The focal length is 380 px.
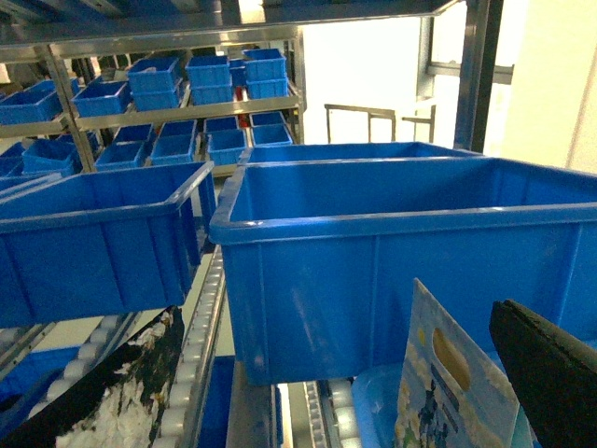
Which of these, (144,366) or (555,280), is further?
(555,280)

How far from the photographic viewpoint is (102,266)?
53.5cm

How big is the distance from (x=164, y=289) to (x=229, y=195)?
0.239 metres

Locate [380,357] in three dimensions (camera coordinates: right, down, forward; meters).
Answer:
(0.069, 0.122, 0.368)

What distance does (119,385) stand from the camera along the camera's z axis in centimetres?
7.1

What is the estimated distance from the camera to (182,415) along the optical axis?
1.246 feet

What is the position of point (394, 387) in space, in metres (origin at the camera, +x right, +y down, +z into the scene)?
(0.080, 0.148, 0.356)

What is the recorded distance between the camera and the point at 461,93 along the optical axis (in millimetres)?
812

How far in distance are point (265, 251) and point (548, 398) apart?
24.7cm

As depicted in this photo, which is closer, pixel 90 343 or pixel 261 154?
pixel 90 343

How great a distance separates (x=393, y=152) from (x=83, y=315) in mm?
742

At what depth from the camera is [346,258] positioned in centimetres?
32.2

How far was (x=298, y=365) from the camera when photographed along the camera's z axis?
362mm

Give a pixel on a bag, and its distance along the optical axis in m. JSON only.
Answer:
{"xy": [452, 383], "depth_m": 0.217}

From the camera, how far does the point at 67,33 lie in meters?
0.744

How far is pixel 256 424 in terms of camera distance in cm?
33.5

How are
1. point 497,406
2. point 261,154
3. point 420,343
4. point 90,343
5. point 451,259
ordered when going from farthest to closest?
point 261,154 > point 90,343 > point 451,259 > point 420,343 > point 497,406

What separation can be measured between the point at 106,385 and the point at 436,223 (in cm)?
29.0
